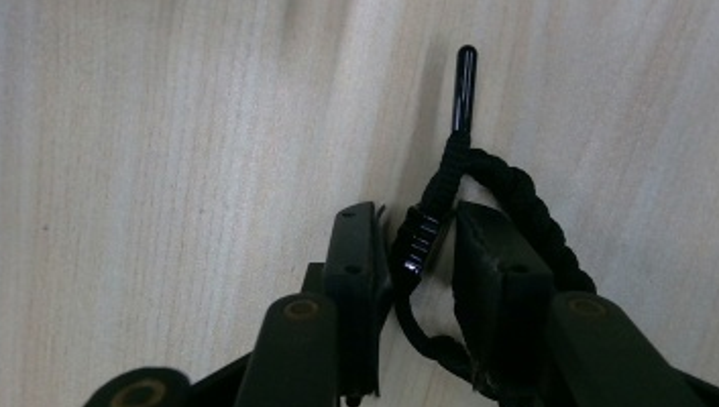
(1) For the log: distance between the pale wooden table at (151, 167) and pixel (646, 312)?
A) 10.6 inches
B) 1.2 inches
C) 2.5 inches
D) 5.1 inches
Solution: D
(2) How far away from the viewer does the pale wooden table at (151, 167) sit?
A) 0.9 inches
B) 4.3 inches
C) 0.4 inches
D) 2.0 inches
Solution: B
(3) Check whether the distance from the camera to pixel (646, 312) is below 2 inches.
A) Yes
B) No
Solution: B
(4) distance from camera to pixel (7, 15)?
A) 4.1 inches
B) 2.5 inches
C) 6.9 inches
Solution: A
